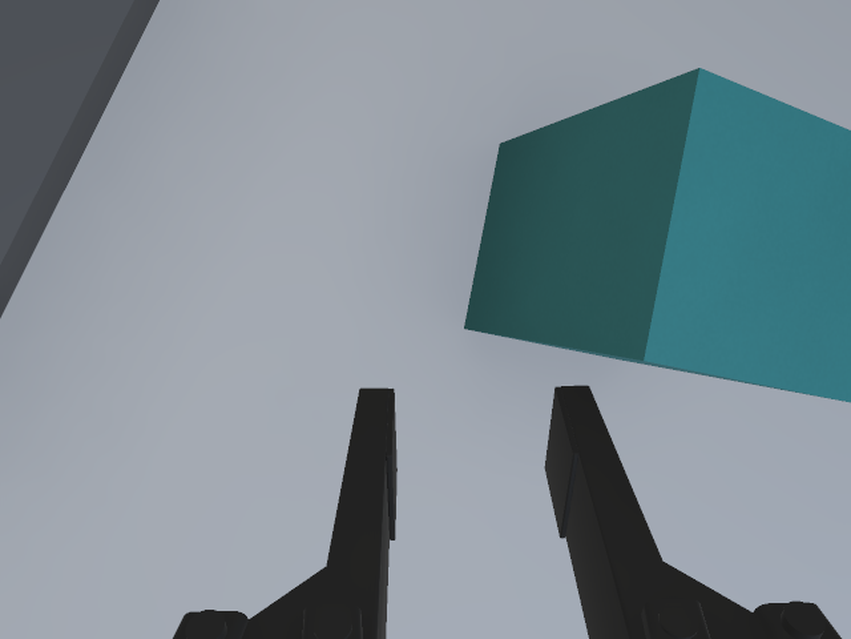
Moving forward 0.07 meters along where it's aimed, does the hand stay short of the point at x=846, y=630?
no

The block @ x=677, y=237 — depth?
0.111 meters

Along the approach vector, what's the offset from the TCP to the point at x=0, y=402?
0.011 meters

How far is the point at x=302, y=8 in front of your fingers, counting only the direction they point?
0.073 meters

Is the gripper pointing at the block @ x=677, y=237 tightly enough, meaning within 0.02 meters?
no

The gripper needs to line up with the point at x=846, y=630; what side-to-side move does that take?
0.136 meters right

